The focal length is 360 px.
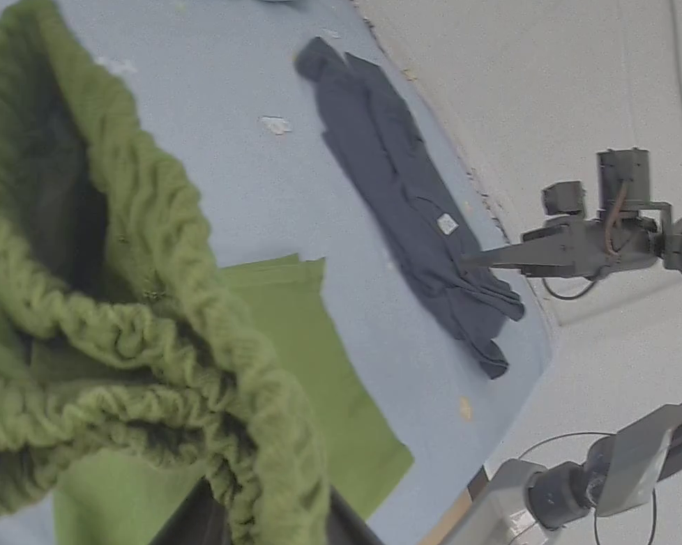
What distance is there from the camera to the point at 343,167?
54.0cm

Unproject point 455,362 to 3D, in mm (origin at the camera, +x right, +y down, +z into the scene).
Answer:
(171, 129, 524)

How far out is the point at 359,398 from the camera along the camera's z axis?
36.9 centimetres

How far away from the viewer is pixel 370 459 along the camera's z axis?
1.107 feet

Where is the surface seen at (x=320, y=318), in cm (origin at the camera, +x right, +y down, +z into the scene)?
(-2.1, 4.8, 38.4)

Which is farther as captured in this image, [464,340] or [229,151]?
[464,340]

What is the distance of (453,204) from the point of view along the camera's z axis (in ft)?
2.339

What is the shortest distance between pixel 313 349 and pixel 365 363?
0.082 m

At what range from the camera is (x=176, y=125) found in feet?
1.238

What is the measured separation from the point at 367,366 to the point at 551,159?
0.652m

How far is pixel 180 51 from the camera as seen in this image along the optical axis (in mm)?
433

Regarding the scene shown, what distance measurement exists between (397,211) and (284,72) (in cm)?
29.7

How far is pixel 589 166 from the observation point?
69.5 centimetres

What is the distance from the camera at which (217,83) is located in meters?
0.450

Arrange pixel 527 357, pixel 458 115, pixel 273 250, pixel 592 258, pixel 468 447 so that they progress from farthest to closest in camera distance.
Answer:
1. pixel 458 115
2. pixel 527 357
3. pixel 468 447
4. pixel 273 250
5. pixel 592 258

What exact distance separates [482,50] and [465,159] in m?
0.265

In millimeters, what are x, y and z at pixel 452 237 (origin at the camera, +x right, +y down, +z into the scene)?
(199, -63, 647)

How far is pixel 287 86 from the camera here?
21.33 inches

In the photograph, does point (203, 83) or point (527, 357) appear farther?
point (527, 357)

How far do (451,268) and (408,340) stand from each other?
0.183m

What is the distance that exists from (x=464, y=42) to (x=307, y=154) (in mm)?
608

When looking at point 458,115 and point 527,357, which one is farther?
point 458,115

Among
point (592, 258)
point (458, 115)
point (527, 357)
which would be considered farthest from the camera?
point (458, 115)
